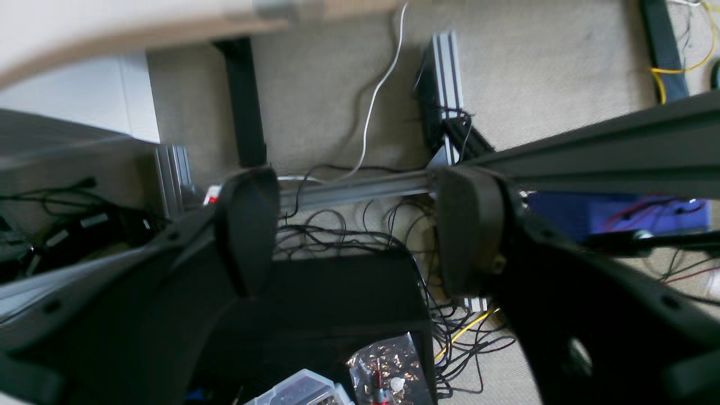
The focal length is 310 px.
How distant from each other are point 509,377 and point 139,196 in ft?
4.039

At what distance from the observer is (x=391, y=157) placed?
0.869m

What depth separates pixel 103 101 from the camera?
77.6 centimetres

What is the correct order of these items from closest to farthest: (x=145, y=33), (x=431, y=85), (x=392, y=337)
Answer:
(x=145, y=33)
(x=392, y=337)
(x=431, y=85)

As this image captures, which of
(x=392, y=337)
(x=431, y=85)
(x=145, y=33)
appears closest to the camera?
(x=145, y=33)

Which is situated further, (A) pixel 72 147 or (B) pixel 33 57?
(A) pixel 72 147

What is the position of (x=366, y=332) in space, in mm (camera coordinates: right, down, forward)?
(1, 178, 432)

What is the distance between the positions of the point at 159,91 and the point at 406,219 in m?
0.839

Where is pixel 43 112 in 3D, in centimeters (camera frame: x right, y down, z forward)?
(-70.3, -20.5, 65.2)

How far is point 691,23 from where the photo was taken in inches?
31.45

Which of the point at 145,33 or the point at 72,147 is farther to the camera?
the point at 72,147

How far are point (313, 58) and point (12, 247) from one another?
1.078 meters

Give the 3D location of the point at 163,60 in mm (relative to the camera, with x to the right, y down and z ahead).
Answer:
(-605, -436, 908)

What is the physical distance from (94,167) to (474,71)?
1174 mm

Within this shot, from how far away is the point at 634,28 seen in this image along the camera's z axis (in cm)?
79.7

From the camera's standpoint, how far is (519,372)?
2.889 ft

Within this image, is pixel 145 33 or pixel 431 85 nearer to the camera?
pixel 145 33

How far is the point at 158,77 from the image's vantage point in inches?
35.98

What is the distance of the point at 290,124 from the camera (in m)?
0.889

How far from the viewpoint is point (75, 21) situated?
141mm

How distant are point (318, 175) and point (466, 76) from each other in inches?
19.60

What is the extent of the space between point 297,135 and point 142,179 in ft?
1.648

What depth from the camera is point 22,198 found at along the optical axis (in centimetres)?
96.9
